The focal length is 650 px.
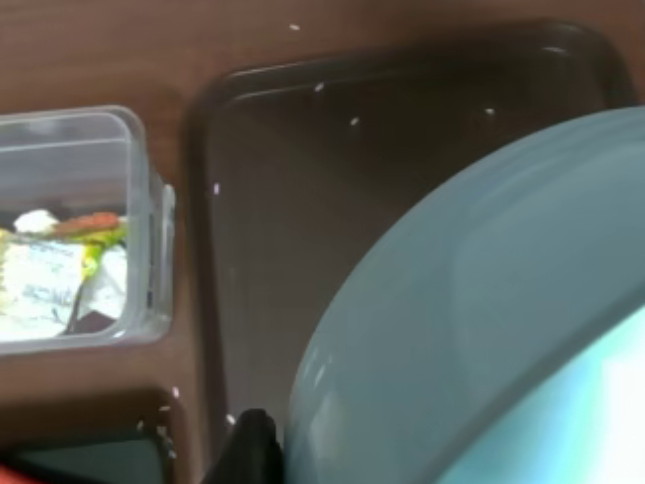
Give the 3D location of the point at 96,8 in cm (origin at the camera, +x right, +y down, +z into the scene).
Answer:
(-17.5, -18.0, 48.1)

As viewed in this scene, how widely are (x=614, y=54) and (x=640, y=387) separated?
1.261ft

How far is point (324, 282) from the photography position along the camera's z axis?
1.367 feet

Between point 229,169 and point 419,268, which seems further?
point 229,169

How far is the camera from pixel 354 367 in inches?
3.12

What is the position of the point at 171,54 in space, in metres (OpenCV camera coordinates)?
(-0.112, -0.139, 0.467)

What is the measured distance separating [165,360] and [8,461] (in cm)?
11.6

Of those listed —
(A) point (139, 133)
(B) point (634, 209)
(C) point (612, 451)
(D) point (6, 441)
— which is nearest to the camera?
(B) point (634, 209)

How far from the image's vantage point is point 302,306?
0.41 meters

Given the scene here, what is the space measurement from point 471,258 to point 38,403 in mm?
405

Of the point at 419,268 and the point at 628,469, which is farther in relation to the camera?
the point at 628,469

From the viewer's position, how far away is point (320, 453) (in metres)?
0.08

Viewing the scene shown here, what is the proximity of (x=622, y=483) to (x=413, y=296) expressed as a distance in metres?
0.07

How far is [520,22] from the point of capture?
45.4 cm

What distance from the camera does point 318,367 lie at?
0.288 ft

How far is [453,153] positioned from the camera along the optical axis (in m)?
0.43

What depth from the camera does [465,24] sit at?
457 millimetres

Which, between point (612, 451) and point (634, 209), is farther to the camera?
point (612, 451)

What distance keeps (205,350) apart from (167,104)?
17.8cm

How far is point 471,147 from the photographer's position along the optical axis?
1.419ft

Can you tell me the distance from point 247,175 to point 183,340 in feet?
0.39

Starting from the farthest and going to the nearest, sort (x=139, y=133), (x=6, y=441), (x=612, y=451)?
(x=6, y=441) → (x=139, y=133) → (x=612, y=451)

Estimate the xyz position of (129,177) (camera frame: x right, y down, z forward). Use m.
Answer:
(-0.104, -0.035, 0.341)
